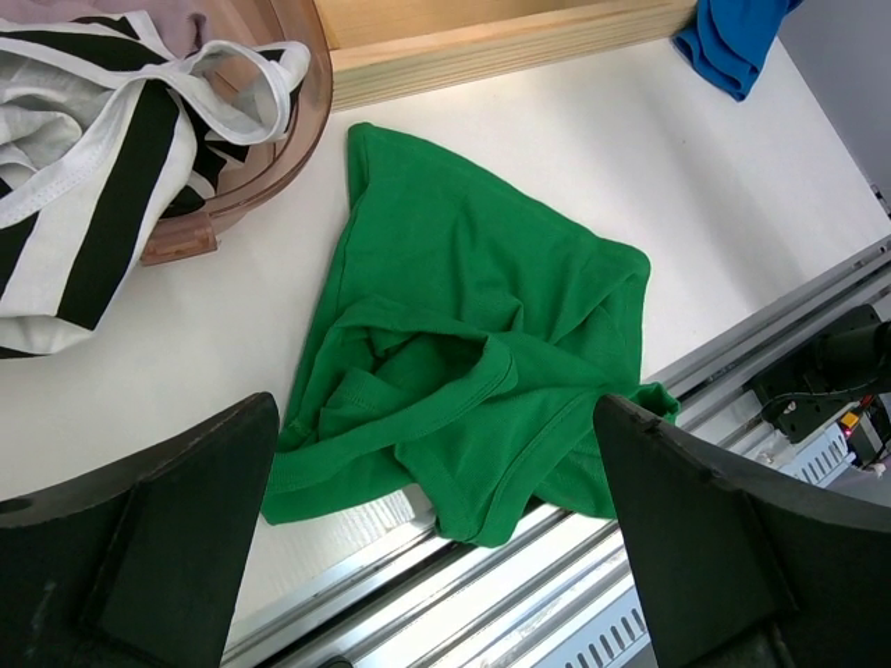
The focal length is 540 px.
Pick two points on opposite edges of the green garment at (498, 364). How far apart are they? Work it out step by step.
Real span: about 26.4 cm
Edge pixels: (314, 322), (676, 405)
Apparent span = sqrt((676 - 314)^2 + (405 - 322)^2) = 371 px
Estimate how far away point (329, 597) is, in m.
0.344
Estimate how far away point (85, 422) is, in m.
0.325
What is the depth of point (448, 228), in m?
0.434
